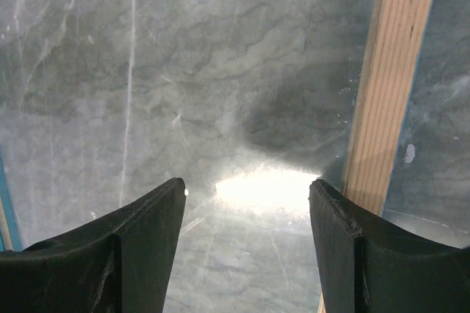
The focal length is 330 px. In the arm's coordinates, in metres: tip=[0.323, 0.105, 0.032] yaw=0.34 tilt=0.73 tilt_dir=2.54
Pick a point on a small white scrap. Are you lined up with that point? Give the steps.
Small white scrap: pixel (409, 157)
Spot straight below the gripper: (270, 168)
Error right in the image ≈ 0.063 m
Error up in the image ≈ 0.016 m
Image right, in the arm's axes = (cos(yaw), sin(yaw)) = (cos(0.34), sin(0.34)) = (0.943, 0.333)
Image up, in the arm's axes = (-sin(yaw), cos(yaw)) = (-0.333, 0.943)
Move = error right × image right + error up × image up = 0.063 × (0.943, 0.333) + 0.016 × (-0.333, 0.943) = (0.054, 0.036) m
New position = tip + move = (0.323, 0.105) + (0.054, 0.036) = (0.377, 0.141) m
Length of the move = √(0.054² + 0.036²) = 0.065 m
Lined up (within 0.02 m)? 0.065 ≥ 0.02, so no
